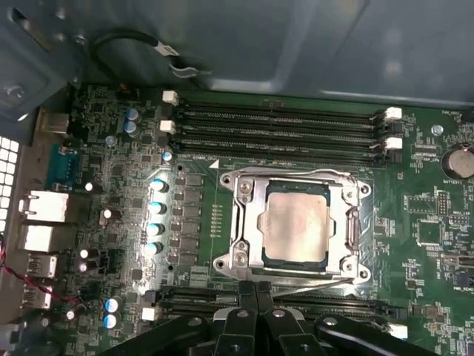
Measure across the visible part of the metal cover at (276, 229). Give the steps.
Physical size: about 8.3 cm
Edges: (231, 228), (358, 233)
Apparent size = sqrt((358 - 231)^2 + (233 - 228)^2) = 127 px
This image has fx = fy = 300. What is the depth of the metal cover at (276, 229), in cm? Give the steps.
Depth = focal length * physical size / apparent size = 300 * 8.3 / 127 = 19.6 cm
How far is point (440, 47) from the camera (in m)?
0.15
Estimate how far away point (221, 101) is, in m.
0.21
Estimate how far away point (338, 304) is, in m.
0.19
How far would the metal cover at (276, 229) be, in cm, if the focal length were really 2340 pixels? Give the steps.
Depth = focal length * physical size / apparent size = 2340 * 8.3 / 127 = 152.9 cm
